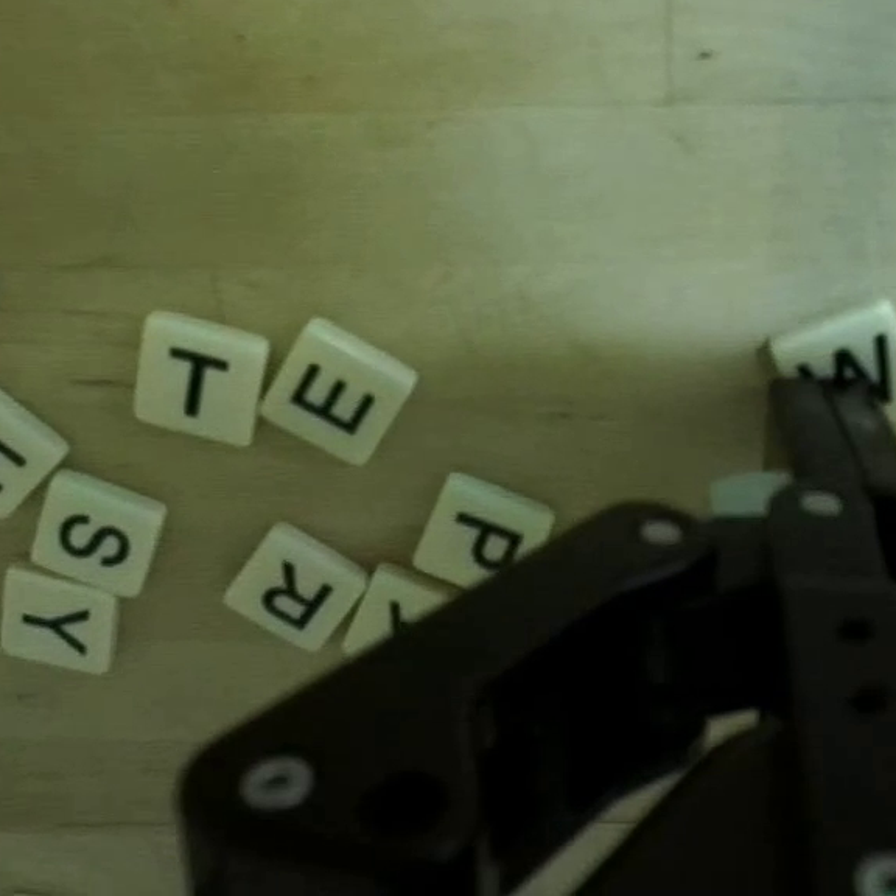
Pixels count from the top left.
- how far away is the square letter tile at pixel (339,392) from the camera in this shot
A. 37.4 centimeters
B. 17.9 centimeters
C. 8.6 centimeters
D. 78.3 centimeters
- B.
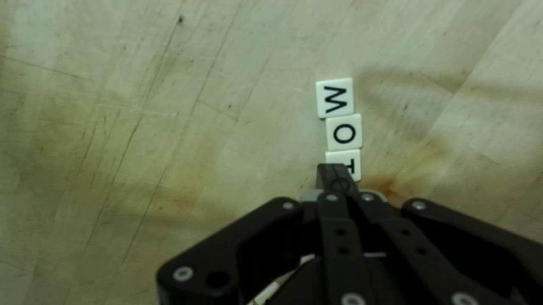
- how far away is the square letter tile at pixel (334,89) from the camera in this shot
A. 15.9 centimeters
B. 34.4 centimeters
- A.
